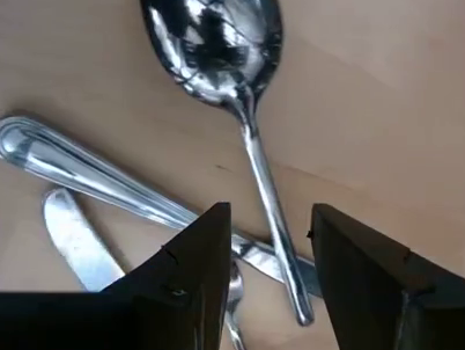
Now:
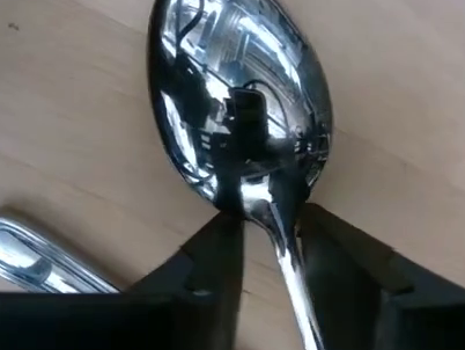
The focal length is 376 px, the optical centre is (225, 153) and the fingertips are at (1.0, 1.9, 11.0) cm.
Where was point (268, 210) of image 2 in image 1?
[235, 101]
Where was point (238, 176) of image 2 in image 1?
[212, 76]
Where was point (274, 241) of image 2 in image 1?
[240, 125]
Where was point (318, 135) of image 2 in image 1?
[272, 44]
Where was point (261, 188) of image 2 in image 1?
[230, 84]
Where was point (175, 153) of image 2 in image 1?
[163, 59]
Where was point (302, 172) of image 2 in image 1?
[261, 72]
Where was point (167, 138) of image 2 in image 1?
[156, 46]
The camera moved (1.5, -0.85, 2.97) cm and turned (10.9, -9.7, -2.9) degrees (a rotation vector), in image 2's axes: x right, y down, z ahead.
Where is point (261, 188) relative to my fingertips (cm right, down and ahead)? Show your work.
Match in image 1: (230, 84)
Lens distortion: small
Corrected for the turn = (230, 84) rotated by (-10.9, 9.7, 2.9) degrees = (296, 158)
Shift in x = 296 − 261 = 35 px
Pixels from centre = 296 − 225 = 71 px
Depth = (focal length × move right − pixels from centre × move ahead) / shift = (376 × 1.5 − 71 × 2.97) / 35 = (564 − 210.87) / 35 = 353.13 / 35 = 10.1 cm
Right of the camera = (x − centre x) × depth / focal length = (261 − 225) × 10.1 / 376 = 1.0 cm
Down from the camera = (y − centre y) × depth / focal length = (188 − 153) × 10.1 / 376 = 0.9 cm
Offset = (right, down, depth) − fingertips = (1.0, 0.9, 10.1) − (1.0, 1.9, 11.0) = (0.0, -1.0, -0.9) cm
Would the fingertips close on that exact spot? maybe
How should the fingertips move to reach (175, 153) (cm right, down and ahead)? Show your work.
Match in image 1: (163, 59)
Lens distortion: small
Corrected for the turn = (163, 59) rotated by (-10.9, 9.7, 2.9) degrees = (231, 132)
Shift in x = 231 − 175 = 56 px
Pixels from centre = 231 − 225 = 6 px
Depth = (focal length × move right − pixels from centre × move ahead) / shift = (376 × 1.5 − 6 × 2.97) / 56 = (564 − 17.82) / 56 = 546.18 / 56 = 9.8 cm
Right of the camera = (x − centre x) × depth / focal length = (175 − 225) × 9.8 / 376 = -1.3 cm
Down from the camera = (y − centre y) × depth / focal length = (153 − 153) × 9.8 / 376 = 0.0 cm
Offset = (right, down, depth) − fingertips = (-1.3, 0.0, 9.8) − (1.0, 1.9, 11.0) = (-2.3, -1.9, -1.2) cm
Would the fingertips close on that exact spot? no
